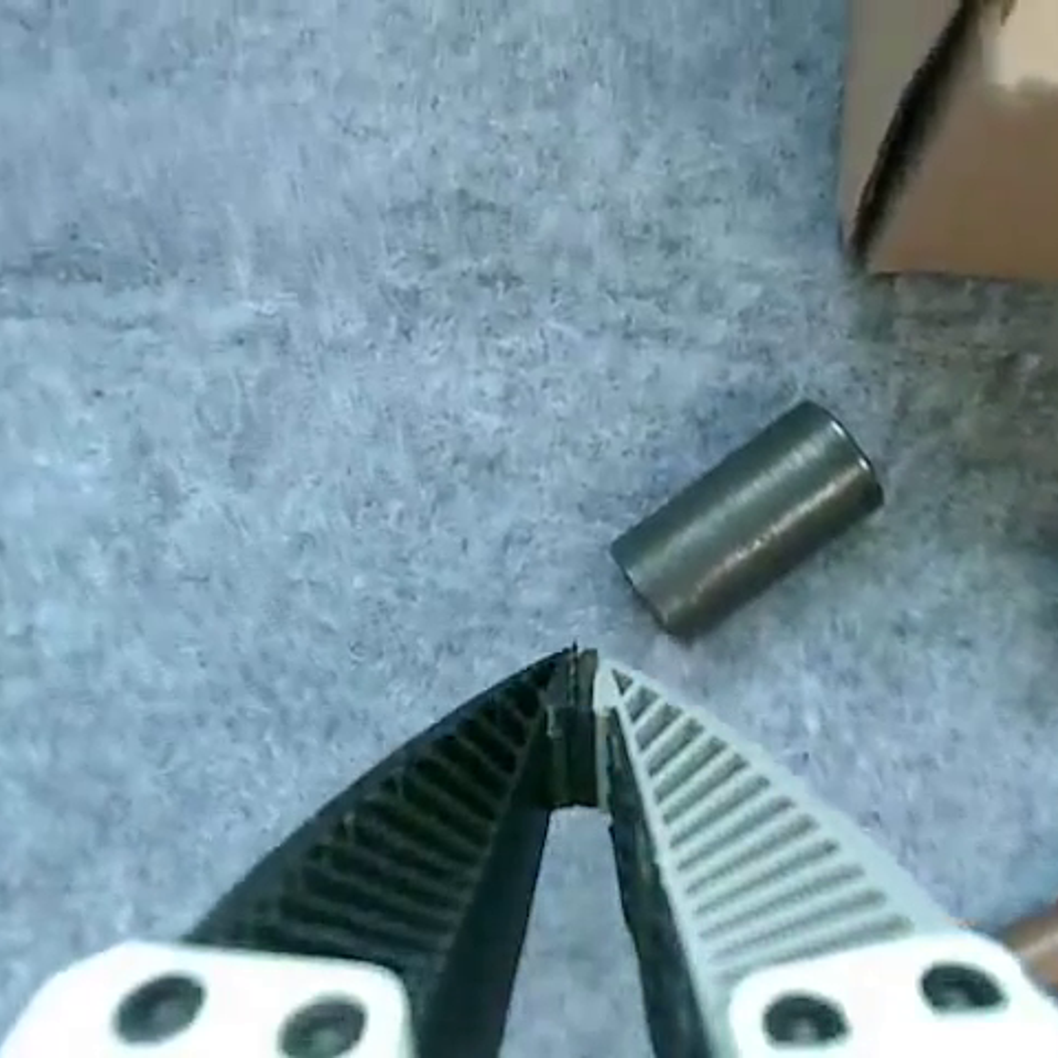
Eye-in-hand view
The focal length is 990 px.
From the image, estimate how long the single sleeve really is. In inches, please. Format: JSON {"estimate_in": 1.3}
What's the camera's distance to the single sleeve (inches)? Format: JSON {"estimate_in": 4.9}
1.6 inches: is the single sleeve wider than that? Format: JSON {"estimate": false}
